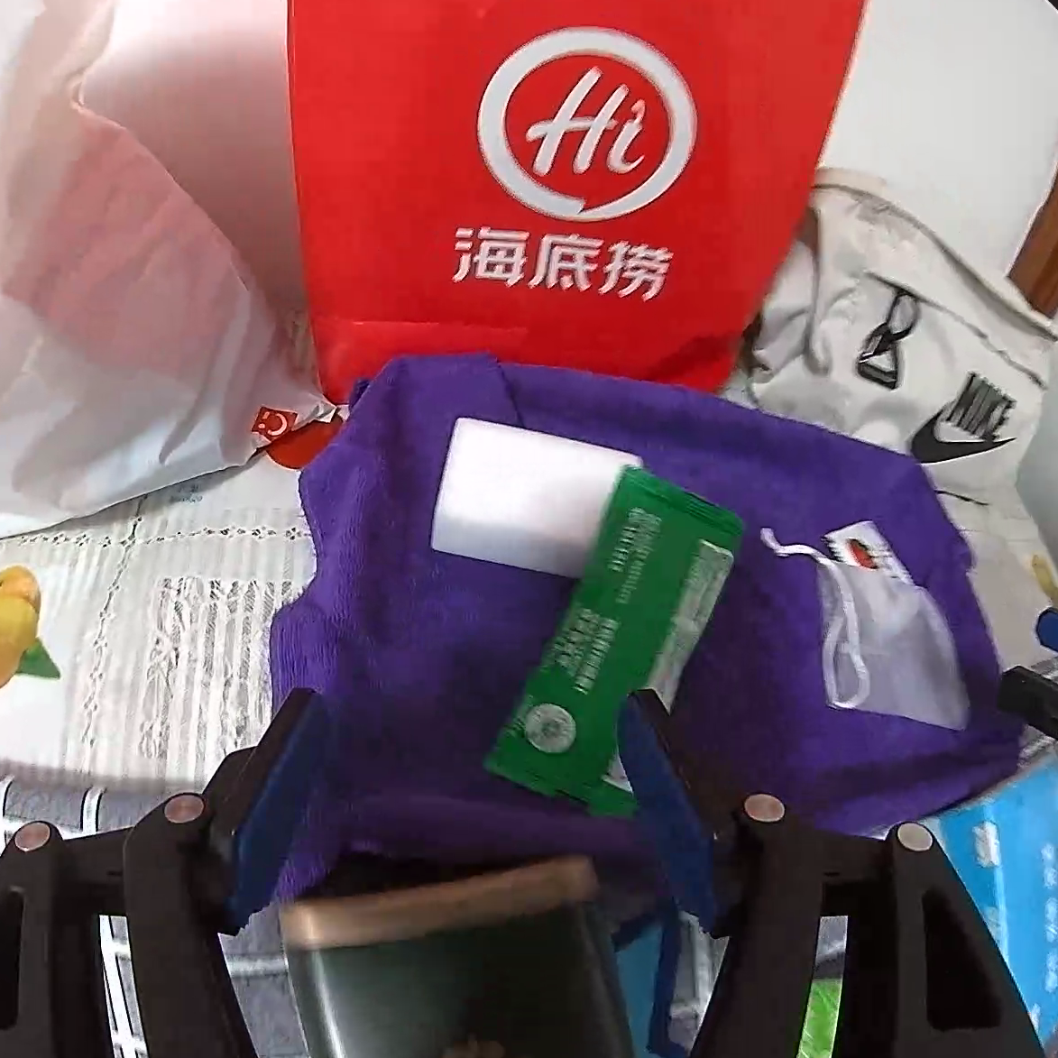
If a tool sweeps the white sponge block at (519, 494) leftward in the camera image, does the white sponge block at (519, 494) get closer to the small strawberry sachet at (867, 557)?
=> No
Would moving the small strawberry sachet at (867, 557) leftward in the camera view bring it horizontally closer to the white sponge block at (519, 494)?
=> Yes
